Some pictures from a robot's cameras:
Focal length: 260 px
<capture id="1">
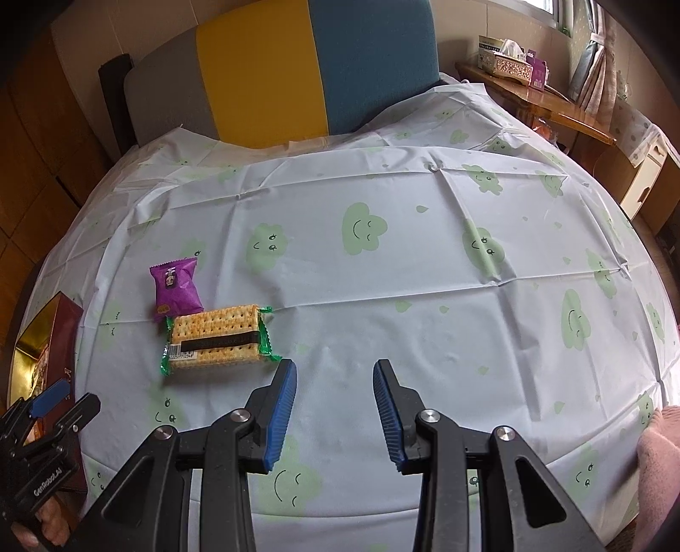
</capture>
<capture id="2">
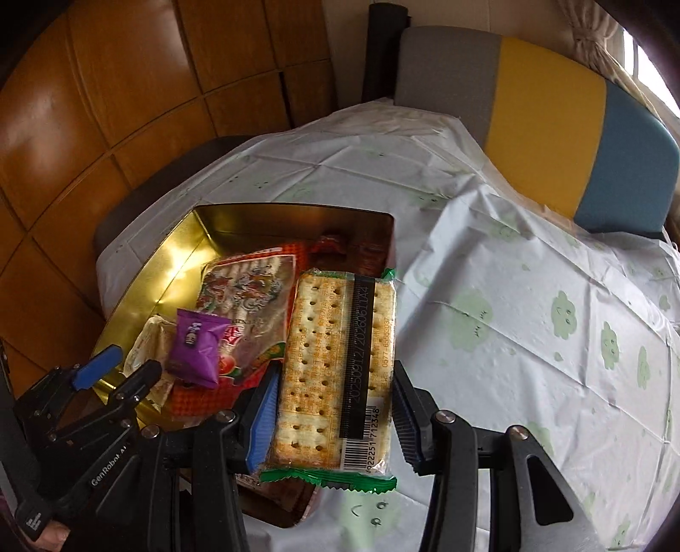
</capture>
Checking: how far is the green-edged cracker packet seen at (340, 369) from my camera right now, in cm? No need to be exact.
about 10 cm
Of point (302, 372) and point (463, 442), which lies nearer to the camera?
point (463, 442)
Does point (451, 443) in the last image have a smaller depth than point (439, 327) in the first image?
yes
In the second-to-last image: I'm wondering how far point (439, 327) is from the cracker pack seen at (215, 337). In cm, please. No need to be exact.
about 18 cm
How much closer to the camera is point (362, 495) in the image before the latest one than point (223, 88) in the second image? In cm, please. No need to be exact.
55 cm
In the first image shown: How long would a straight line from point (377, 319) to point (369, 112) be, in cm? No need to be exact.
about 75 cm
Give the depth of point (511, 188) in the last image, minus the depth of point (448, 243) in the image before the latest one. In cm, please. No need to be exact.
39 cm
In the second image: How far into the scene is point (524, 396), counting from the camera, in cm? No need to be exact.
about 17 cm
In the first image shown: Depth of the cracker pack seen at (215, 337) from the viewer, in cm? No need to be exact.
about 19 cm
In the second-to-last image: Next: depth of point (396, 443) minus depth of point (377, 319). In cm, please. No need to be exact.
about -13 cm
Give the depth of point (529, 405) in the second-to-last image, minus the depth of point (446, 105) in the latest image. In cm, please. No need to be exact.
-50 cm
